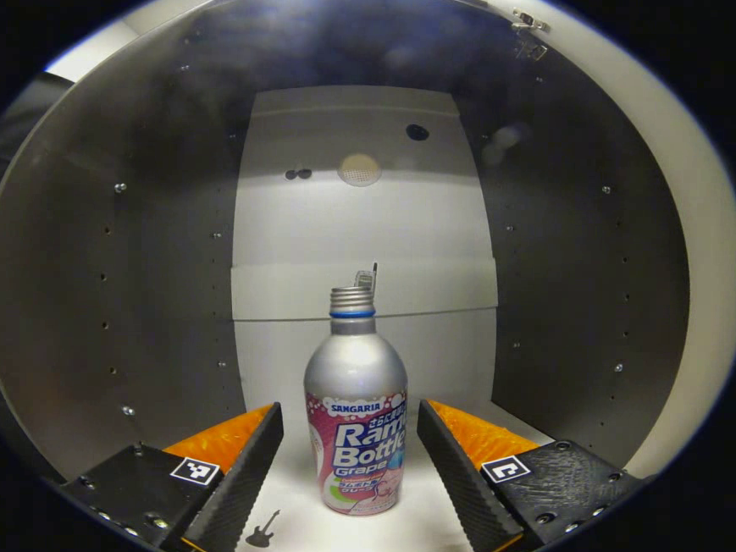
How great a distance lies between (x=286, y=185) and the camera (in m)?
0.346

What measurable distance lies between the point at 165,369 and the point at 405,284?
0.948 ft

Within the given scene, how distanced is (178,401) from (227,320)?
0.147 metres

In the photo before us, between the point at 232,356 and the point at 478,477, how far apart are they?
1.039 feet

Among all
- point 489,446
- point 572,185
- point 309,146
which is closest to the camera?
point 489,446

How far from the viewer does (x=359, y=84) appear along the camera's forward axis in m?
0.375

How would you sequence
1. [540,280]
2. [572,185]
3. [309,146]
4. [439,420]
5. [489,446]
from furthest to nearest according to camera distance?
[309,146]
[540,280]
[572,185]
[439,420]
[489,446]

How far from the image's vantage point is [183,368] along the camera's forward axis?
0.184 m

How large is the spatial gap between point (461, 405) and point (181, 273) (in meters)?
0.398

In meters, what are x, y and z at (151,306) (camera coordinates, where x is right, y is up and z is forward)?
(-0.161, -0.023, 0.153)

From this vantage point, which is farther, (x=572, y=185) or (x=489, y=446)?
(x=572, y=185)

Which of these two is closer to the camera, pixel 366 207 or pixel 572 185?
pixel 572 185

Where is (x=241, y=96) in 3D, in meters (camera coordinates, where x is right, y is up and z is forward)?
(-0.187, 0.317, 0.294)

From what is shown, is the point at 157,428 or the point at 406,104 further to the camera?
the point at 406,104

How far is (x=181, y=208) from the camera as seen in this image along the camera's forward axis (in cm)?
19.9

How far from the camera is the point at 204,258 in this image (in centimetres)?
24.9

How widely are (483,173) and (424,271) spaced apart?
19.7 cm

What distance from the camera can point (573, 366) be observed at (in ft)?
0.634

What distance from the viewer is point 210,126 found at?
0.226 metres

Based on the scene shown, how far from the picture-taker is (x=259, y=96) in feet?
1.167

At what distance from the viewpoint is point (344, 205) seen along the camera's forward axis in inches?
13.81

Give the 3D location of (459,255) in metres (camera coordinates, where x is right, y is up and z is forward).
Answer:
(0.126, 0.033, 0.357)

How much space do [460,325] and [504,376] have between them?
107 mm
